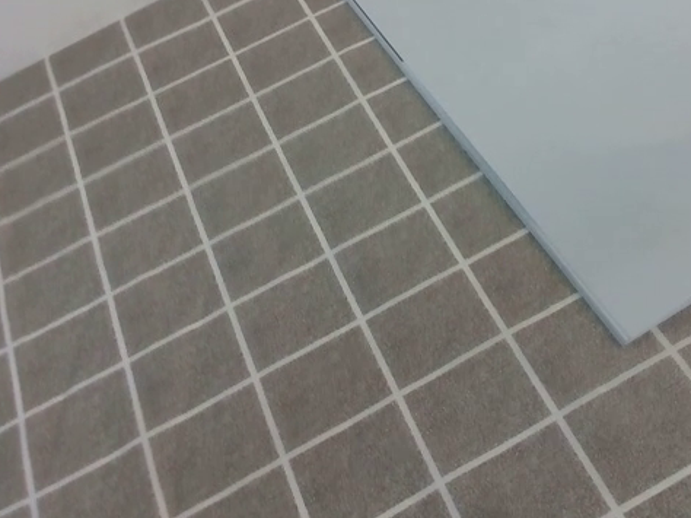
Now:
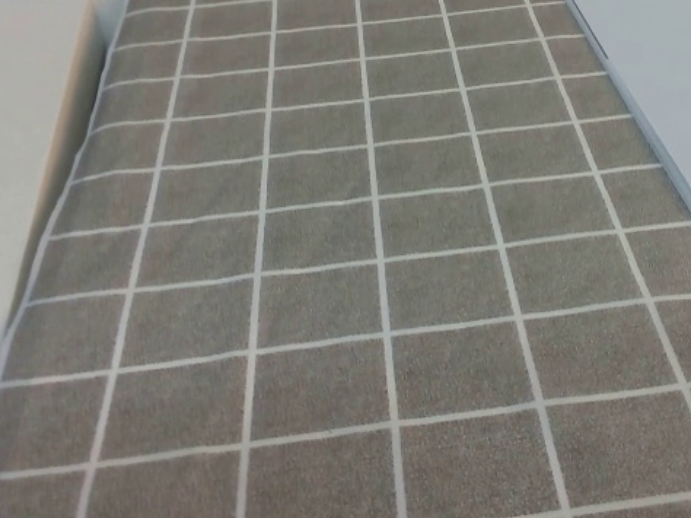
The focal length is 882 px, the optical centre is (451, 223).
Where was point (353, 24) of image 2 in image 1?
[144, 97]
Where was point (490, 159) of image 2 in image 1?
[324, 221]
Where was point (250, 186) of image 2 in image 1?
[104, 335]
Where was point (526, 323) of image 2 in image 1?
[406, 398]
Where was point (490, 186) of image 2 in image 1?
[333, 253]
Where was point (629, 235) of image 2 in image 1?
[472, 266]
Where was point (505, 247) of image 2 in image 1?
[365, 319]
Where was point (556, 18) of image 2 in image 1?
[341, 24]
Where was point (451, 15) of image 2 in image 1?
[239, 53]
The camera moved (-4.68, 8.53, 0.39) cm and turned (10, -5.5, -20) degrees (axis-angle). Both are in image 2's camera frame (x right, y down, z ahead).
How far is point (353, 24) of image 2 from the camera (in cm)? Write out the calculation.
Same point in image 1: (144, 97)
Lens distortion: small
With the camera's turn undone = (144, 97) rotated by (-10, 5.5, 20) degrees = (272, 171)
Disparity in y = 171 - 24 = 147 px
Pixels from centre = 171 - 223 = -52 px
Depth = (focal length * move down - pixels from centre * move ahead) / disparity = (882 * 8.53 - (-52) * 0.39) / 147 = (7523.46 - (-20.28)) / 147 = 7543.74 / 147 = 51.3 cm
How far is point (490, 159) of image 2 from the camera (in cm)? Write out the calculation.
Same point in image 1: (324, 221)
Lens distortion: small
With the camera's turn undone = (324, 221) rotated by (-10, 5.5, 20) degrees = (389, 344)
Disparity in y = 344 - 159 = 185 px
Pixels from centre = 344 - 223 = 121 px
Depth = (focal length * move down - pixels from centre * move ahead) / disparity = (882 * 8.53 - 121 * 0.39) / 185 = (7523.46 - 47.19) / 185 = 7476.27 / 185 = 40.4 cm
